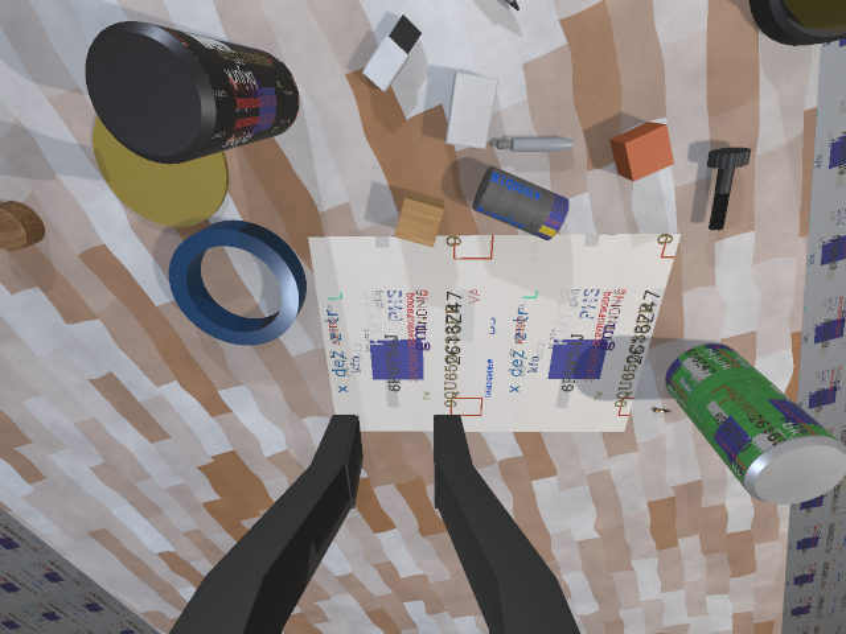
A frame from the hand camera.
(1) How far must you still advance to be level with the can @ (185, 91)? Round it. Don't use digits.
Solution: Ten centimetres
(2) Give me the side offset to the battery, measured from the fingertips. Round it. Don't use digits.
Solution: Right by seven centimetres
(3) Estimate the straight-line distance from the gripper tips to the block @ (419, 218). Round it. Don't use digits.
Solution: Twenty centimetres
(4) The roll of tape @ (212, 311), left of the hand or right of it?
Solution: Left
